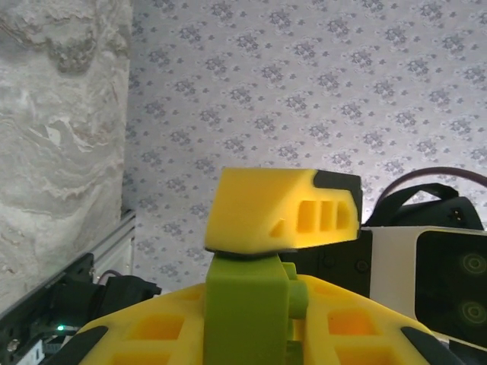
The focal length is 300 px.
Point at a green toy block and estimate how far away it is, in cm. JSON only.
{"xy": [253, 298], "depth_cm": 6.6}
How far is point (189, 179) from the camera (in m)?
0.731
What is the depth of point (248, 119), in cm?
70.0
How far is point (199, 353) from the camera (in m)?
0.061
